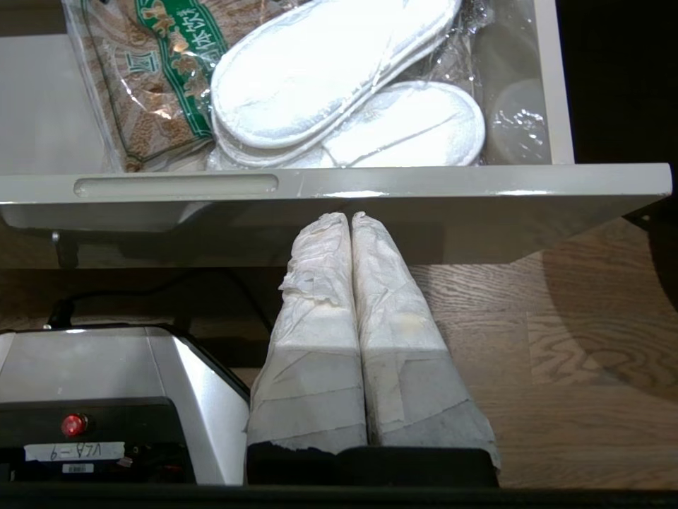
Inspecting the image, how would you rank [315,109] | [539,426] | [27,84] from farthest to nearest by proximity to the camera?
[539,426] → [27,84] → [315,109]

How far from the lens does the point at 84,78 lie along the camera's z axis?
46.2 centimetres

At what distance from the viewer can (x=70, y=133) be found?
1.585ft

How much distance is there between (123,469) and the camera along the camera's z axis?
0.556 m

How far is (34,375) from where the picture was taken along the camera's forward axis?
1.865 ft

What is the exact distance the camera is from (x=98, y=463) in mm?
555

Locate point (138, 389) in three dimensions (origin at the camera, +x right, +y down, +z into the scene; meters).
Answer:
(-0.259, 0.174, 0.568)

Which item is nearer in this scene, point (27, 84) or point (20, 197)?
point (20, 197)

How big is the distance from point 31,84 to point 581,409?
974 millimetres

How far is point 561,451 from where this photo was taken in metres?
0.816

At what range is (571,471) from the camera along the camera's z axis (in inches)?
32.03

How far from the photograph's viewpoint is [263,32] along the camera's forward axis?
429mm

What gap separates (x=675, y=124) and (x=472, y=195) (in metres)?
0.918

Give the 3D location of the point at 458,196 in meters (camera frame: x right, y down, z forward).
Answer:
(0.066, -0.032, 0.257)

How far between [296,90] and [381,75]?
0.274ft

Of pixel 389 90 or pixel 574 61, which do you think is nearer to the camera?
pixel 389 90

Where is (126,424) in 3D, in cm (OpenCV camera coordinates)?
(-27.3, 21.8, 56.3)

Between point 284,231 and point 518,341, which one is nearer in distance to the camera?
point 284,231

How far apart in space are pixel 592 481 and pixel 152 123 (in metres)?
0.916

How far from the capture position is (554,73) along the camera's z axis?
328 mm

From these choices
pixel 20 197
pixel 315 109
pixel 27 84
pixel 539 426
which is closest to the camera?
pixel 20 197

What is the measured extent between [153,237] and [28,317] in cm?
71.3

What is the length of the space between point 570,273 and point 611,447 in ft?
1.029
